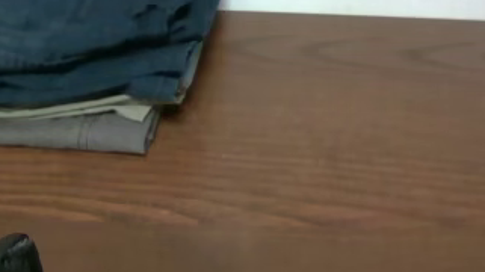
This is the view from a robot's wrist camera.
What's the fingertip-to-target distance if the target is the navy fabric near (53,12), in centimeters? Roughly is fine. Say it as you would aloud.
thirty-seven centimetres
